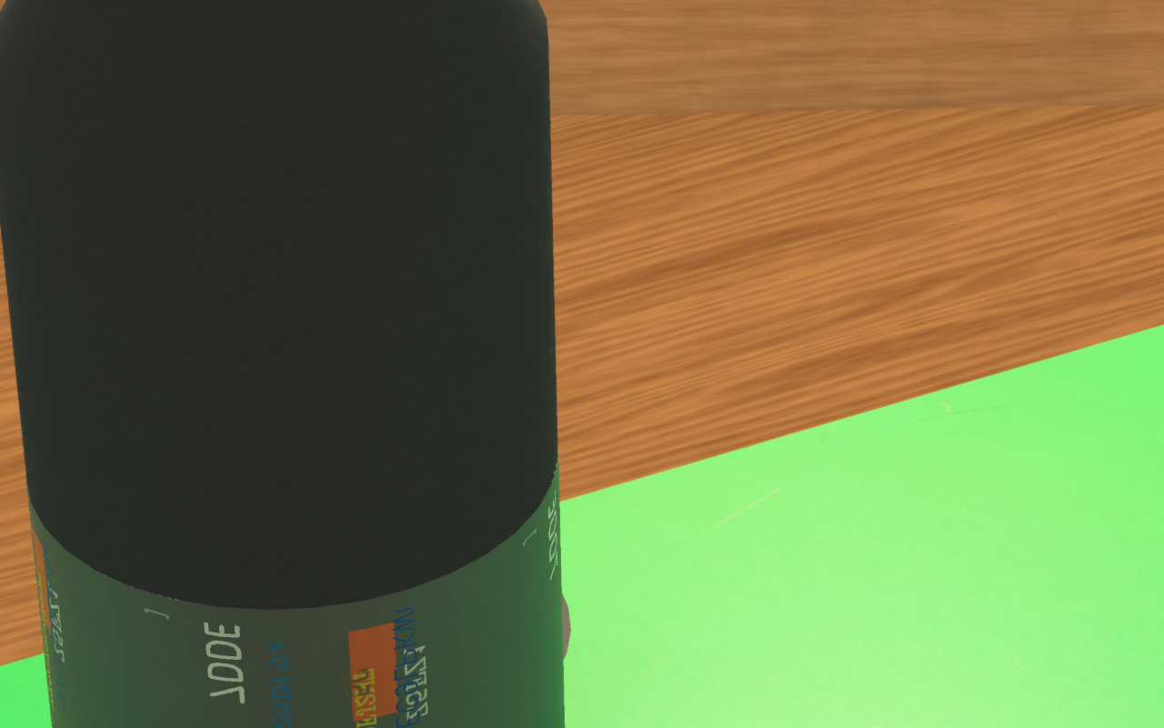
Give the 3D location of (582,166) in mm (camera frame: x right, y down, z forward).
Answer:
(0, -135, 2911)

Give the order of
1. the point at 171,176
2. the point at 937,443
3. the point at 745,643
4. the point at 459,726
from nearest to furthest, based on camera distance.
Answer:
the point at 171,176
the point at 459,726
the point at 745,643
the point at 937,443

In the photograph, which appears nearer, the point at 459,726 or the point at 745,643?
the point at 459,726

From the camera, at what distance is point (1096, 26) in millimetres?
2940

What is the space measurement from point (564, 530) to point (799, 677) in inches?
2.99

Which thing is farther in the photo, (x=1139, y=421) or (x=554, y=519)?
(x=1139, y=421)

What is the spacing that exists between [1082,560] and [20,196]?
360 mm

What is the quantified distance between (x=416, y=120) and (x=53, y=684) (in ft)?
0.443

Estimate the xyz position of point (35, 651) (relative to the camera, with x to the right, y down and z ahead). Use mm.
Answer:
(-315, 166, 2445)

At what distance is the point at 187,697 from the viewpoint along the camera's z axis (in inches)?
26.69

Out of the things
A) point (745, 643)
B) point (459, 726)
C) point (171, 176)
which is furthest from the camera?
point (745, 643)

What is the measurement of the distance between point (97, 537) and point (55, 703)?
0.050 metres

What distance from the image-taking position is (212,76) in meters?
0.623

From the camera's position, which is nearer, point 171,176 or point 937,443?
point 171,176

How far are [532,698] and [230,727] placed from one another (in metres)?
0.055

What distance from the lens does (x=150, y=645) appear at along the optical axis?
0.676m

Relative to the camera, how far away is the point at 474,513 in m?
0.671

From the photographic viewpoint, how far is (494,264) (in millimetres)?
652

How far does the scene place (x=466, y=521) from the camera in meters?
0.671

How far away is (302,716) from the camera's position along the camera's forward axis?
677 mm

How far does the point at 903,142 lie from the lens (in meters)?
2.933

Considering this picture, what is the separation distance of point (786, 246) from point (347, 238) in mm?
2192

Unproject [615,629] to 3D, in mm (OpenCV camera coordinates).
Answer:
(7, 58, 923)
